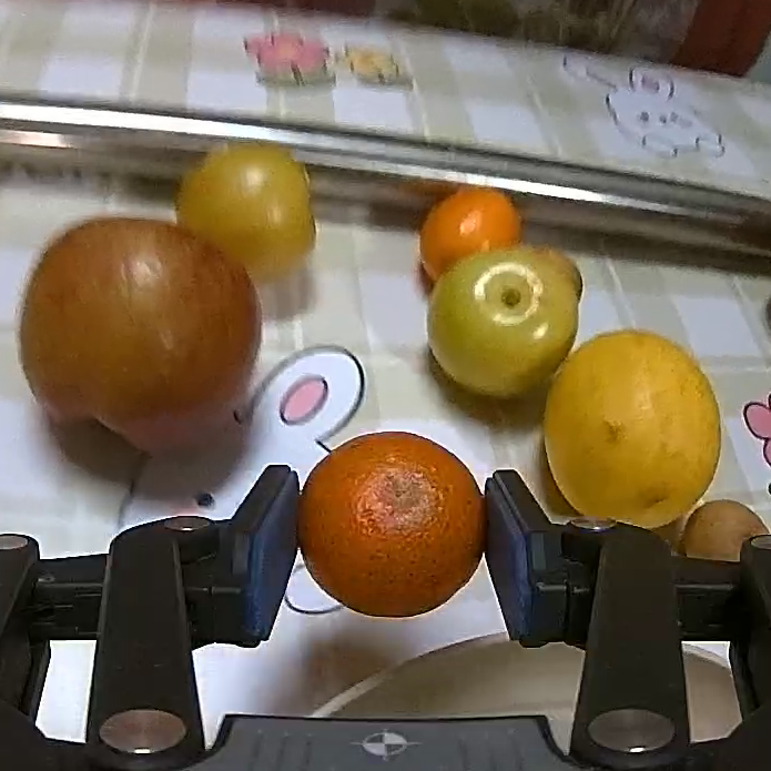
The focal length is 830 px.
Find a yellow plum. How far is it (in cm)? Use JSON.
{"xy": [246, 208], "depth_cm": 25.3}
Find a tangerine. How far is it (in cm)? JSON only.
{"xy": [393, 524], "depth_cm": 13.5}
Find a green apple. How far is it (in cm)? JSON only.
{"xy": [500, 322], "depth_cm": 24.7}
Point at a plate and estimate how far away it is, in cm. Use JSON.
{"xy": [491, 683], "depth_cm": 18.2}
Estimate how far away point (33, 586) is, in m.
0.09
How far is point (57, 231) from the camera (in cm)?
27.5
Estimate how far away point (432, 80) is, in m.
0.40
